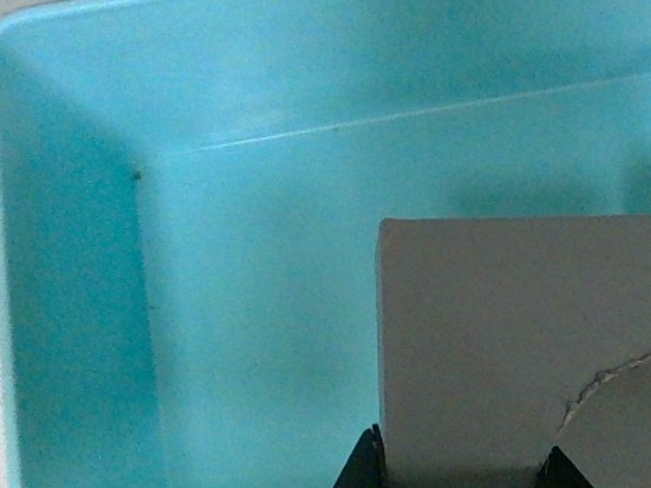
Is the spot at pixel (x=509, y=423) set back farther from the camera than the spot at pixel (x=250, y=62)?
Nope.
Is the spot at pixel (x=338, y=74) set back farther from the camera than the spot at pixel (x=455, y=284)?
Yep.
How long would a straight line from the spot at pixel (x=333, y=339) to the spot at pixel (x=338, y=74) be?
10.8 cm.
Please report the distance between the lens and the spot at pixel (x=460, y=34).
25.2 cm.
Tell me the distance between the camera and the spot at pixel (x=141, y=302).
28.6 cm.
